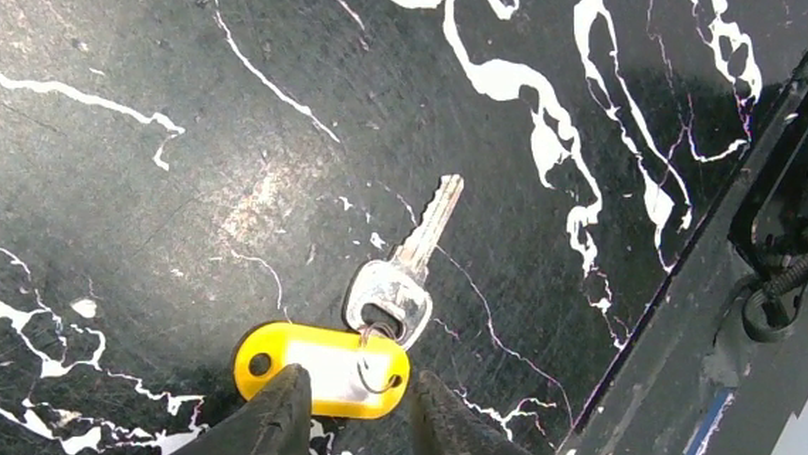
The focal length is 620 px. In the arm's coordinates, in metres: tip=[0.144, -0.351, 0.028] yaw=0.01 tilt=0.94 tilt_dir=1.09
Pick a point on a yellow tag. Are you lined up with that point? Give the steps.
Yellow tag: at (359, 372)
Where the gripper would land if lowered straight down: (345, 375)
Gap right in the image ≈ 0.004 m
Gap up in the image ≈ 0.000 m
Image right, in the arm's axes = (cos(yaw), sin(yaw)) = (cos(0.01), sin(0.01)) = (1.000, 0.010)
Image up, in the arm's axes = (-sin(yaw), cos(yaw)) = (-0.010, 1.000)
Move = gap right · image right + gap up · image up = 0.004 · (1.000, 0.010) + 0.000 · (-0.010, 1.000) = (0.004, 0.000) m
Target = tip + move = (0.144, -0.351) + (0.004, 0.000) = (0.148, -0.351) m
Distance to move = √(0.004² + 0.000²) = 0.004 m
Lined up (within 0.02 m)? 0.004 < 0.02, so yes
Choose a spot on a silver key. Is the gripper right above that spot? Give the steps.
Silver key: at (389, 282)
Where the gripper would land if lowered straight down: (345, 375)
Gap right in the image ≈ 0.016 m
Gap up in the image ≈ 0.023 m
Image right, in the arm's axes = (cos(yaw), sin(yaw)) = (cos(0.01), sin(0.01)) = (1.000, 0.010)
Image up, in the arm's axes = (-sin(yaw), cos(yaw)) = (-0.010, 1.000)
Move = gap right · image right + gap up · image up = 0.016 · (1.000, 0.010) + 0.023 · (-0.010, 1.000) = (0.016, 0.023) m
Target = tip + move = (0.144, -0.351) + (0.016, 0.023) = (0.160, -0.328) m
Distance to move = √(0.016² + 0.023²) = 0.028 m
Lined up (within 0.02 m)? 0.028 ≥ 0.02, so no
